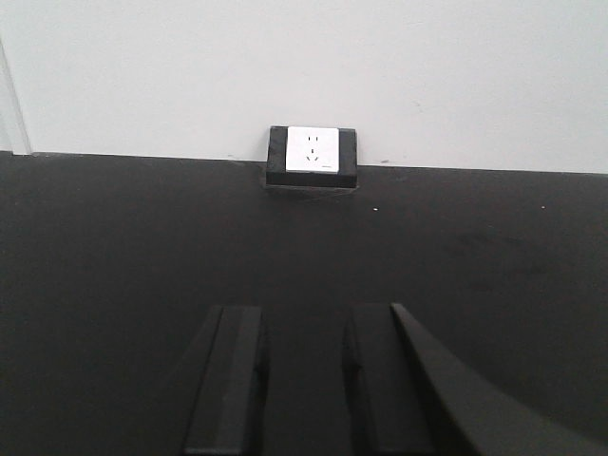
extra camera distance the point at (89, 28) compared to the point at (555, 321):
21.9 centimetres
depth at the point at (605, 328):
50.6 centimetres
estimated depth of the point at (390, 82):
76.6 centimetres
